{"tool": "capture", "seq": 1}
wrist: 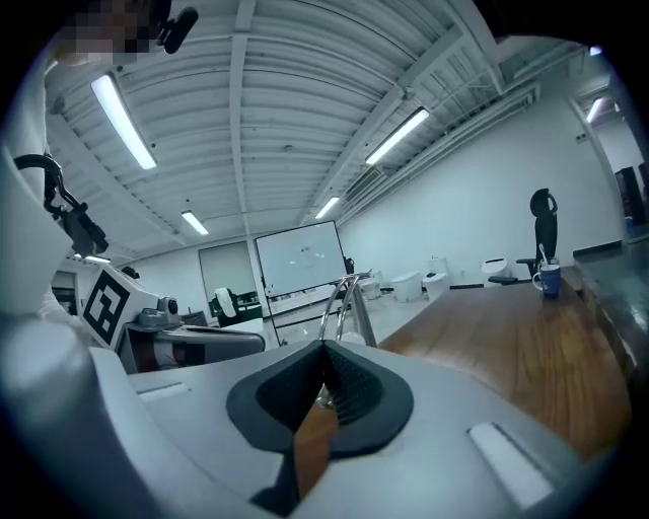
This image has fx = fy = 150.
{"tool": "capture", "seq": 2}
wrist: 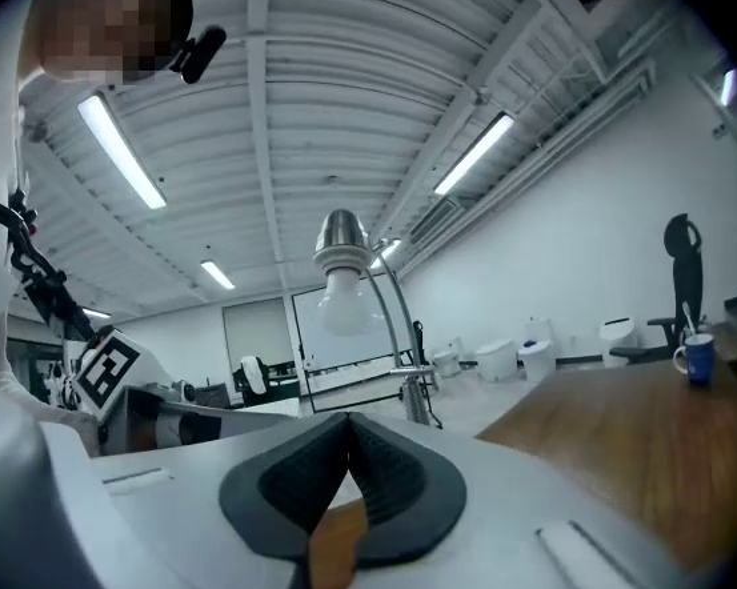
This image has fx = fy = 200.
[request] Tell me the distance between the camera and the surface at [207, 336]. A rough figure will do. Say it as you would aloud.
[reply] Three hundred forty-seven centimetres
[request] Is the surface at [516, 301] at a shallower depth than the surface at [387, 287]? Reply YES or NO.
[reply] NO
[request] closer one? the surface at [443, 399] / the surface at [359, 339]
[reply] The surface at [359, 339]
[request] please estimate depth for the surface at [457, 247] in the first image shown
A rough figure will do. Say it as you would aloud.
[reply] Two hundred seventeen centimetres
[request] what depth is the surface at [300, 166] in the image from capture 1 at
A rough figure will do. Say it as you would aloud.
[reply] Two hundred thirty-two centimetres
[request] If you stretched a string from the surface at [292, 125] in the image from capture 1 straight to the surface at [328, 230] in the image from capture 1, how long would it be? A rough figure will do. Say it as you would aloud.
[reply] One hundred forty-six centimetres
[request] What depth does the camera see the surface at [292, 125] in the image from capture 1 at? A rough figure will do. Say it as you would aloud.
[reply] One hundred forty-eight centimetres
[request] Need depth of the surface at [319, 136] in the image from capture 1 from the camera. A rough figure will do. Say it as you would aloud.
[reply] One hundred seventy-seven centimetres
